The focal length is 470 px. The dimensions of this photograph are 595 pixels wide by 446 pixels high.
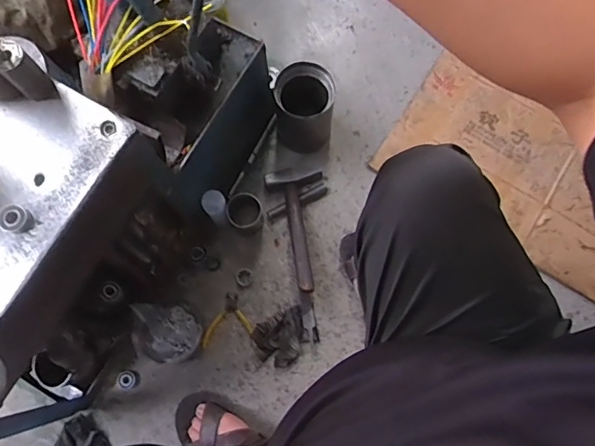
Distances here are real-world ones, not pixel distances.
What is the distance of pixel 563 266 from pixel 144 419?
0.886 m

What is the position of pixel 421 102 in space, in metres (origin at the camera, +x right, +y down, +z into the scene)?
(0.282, -0.273, 1.058)

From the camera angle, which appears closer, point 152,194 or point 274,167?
point 152,194

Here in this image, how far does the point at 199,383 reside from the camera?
0.926m

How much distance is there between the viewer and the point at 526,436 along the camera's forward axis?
27.9cm

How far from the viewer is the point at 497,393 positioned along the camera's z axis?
320 millimetres

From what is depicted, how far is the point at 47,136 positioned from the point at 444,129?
2.638 ft

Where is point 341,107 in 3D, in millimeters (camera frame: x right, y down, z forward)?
(102, -269, 1087)

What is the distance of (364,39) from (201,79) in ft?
1.821

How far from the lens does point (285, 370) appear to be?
3.054 ft

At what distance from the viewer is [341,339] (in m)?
0.946

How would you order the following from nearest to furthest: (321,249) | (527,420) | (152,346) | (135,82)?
(527,420) → (135,82) → (152,346) → (321,249)

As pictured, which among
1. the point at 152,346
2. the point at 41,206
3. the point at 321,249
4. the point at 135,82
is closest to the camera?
the point at 41,206

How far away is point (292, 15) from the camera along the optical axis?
113.4 centimetres

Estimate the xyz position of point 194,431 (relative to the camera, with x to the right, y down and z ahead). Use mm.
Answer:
(-194, 395, 883)

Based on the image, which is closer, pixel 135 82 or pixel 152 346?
pixel 135 82

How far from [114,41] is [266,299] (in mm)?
551

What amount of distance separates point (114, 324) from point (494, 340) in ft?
2.278

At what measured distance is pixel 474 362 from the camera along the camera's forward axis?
0.427 m

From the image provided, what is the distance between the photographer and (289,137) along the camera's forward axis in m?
1.031

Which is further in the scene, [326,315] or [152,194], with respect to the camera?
[326,315]

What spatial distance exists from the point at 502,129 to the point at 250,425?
0.823 meters

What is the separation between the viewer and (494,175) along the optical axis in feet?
3.359
